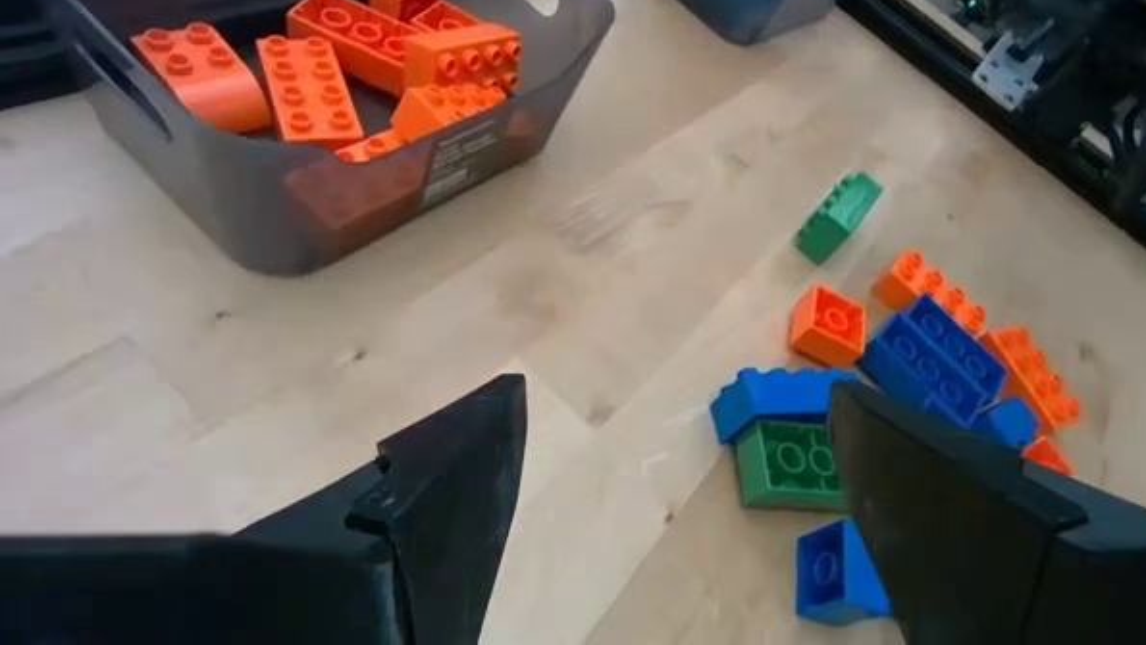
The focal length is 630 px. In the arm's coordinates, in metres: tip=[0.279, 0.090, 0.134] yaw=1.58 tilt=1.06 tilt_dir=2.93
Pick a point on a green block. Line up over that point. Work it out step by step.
Green block: at (784, 459)
Spot straight below the gripper: (497, 598)
Offset right in the image ≈ 0.116 m
Offset up in the image ≈ 0.063 m
Image right, in the arm's axes = (cos(yaw), sin(yaw)) = (cos(1.58), sin(1.58)) = (-0.009, 1.000)
Image up, in the arm's axes = (-sin(yaw), cos(yaw)) = (-1.000, -0.009)
Move = offset right * image right + offset up * image up = 0.116 * (-0.009, 1.000) + 0.063 * (-1.000, -0.009) = (-0.064, 0.115) m
Goal = tip + move = (0.279, 0.090) + (-0.064, 0.115) = (0.215, 0.205) m
Length of the move = sqrt((-0.064)^2 + 0.115^2) = 0.132 m
Already lined up (within 0.02 m)? 0.132 >= 0.02, so no
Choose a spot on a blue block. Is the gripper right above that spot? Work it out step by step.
Blue block: at (840, 593)
Spot straight below the gripper: (497, 598)
Offset right in the image ≈ 0.124 m
Offset up in the image ≈ 0.006 m
Image right, in the arm's axes = (cos(yaw), sin(yaw)) = (cos(1.58), sin(1.58)) = (-0.009, 1.000)
Image up, in the arm's axes = (-sin(yaw), cos(yaw)) = (-1.000, -0.009)
Move = offset right * image right + offset up * image up = 0.124 * (-0.009, 1.000) + 0.006 * (-1.000, -0.009) = (-0.007, 0.124) m
Goal = tip + move = (0.279, 0.090) + (-0.007, 0.124) = (0.272, 0.214) m
Length of the move = sqrt((-0.007)^2 + 0.124^2) = 0.124 m
Lined up (within 0.02 m)? 0.124 >= 0.02, so no
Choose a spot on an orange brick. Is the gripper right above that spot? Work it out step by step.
Orange brick: at (189, 56)
Spot straight below the gripper: (497, 598)
Offset right in the image ≈ -0.164 m
Offset up in the image ≈ 0.190 m
Image right, in the arm's axes = (cos(yaw), sin(yaw)) = (cos(1.58), sin(1.58)) = (-0.009, 1.000)
Image up, in the arm's axes = (-sin(yaw), cos(yaw)) = (-1.000, -0.009)
Move = offset right * image right + offset up * image up = -0.164 * (-0.009, 1.000) + 0.190 * (-1.000, -0.009) = (-0.189, -0.166) m
Goal = tip + move = (0.279, 0.090) + (-0.189, -0.166) = (0.090, -0.076) m
Length of the move = sqrt((-0.189)^2 + (-0.166)^2) = 0.252 m
Lined up (within 0.02 m)? 0.252 >= 0.02, so no
